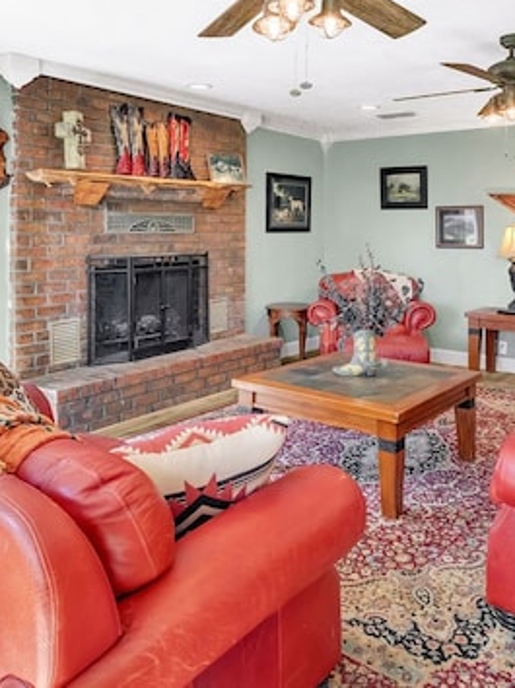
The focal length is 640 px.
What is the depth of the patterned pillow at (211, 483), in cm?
142.3
